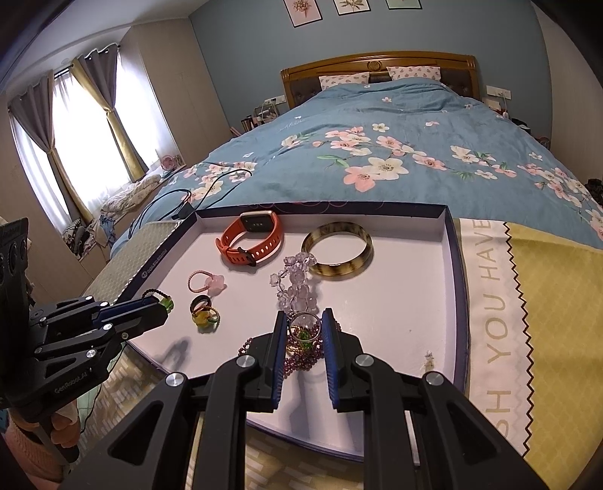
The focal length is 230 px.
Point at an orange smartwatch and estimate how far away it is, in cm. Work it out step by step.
Location: (254, 222)
Opposite edges: (228, 260), (276, 214)
Size in the image = √((276 - 228)² + (260 - 214)²) = 66 px
Physical size ≈ 6.6 cm
Depth = focal length · physical size / size in the image = 230 · 6.6 / 66 = 23.0 cm
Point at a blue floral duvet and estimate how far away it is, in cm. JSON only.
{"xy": [407, 140], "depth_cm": 59.6}
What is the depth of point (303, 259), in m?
0.164
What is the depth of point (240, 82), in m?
1.967
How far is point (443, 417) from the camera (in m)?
0.047
